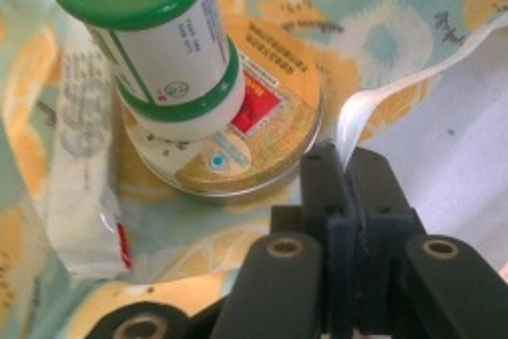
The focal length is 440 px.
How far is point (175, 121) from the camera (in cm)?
13.7
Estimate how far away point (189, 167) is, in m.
0.145
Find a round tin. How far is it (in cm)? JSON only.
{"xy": [227, 165], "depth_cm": 14.5}
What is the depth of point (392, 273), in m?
0.091
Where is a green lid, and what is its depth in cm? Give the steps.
Location: (115, 7)
Edge pixels: (63, 7), (189, 7)
Span in the image = 189 - 63 = 126 px
True span ≈ 2.9 cm
Distance from the camera = focal length · true span / span in the image = 440 · 2.9 / 126 = 10.1 cm
